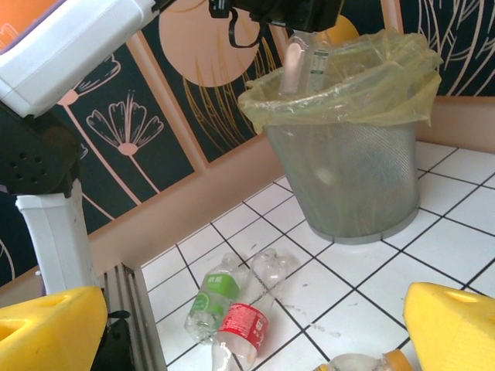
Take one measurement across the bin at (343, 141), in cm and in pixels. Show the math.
Real size ≈ 32.6 cm
Edges: (332, 63), (399, 230)
Size in the image = √((399 - 332)² + (230 - 63)²) = 180 px
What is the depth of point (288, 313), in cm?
46.6
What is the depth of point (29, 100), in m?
0.302
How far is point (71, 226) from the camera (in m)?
0.368
